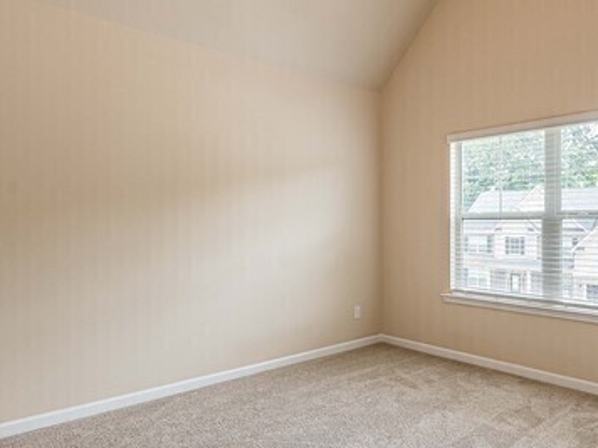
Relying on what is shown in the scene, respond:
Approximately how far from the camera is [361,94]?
4.82 metres

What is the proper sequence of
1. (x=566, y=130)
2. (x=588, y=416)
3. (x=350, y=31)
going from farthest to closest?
(x=350, y=31), (x=566, y=130), (x=588, y=416)

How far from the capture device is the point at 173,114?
3695mm

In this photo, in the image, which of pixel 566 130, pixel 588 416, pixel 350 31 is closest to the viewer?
pixel 588 416

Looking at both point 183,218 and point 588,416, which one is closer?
point 588,416

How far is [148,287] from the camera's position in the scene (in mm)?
3604

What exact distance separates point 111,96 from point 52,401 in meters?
1.98

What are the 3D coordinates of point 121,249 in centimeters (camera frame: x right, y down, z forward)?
(-118, 17, 349)

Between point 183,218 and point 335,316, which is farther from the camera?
point 335,316

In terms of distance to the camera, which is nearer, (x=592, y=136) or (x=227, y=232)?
(x=592, y=136)

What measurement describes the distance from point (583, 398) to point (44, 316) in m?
3.55

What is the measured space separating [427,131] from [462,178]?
0.56 meters

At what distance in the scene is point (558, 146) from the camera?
11.7ft

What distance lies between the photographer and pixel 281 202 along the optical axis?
4292 mm

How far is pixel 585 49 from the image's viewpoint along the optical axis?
3.33m

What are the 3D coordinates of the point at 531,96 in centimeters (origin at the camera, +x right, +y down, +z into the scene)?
(180, -98, 366)

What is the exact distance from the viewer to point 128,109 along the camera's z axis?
3494 millimetres

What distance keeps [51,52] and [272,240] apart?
2046 millimetres

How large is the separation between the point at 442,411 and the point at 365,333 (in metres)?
1.78

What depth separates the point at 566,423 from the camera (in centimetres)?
285

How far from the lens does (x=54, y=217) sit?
3.23 meters

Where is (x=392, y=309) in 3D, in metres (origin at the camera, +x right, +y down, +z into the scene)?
(0.95, 0.86, 4.90)

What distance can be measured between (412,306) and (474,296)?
708 mm
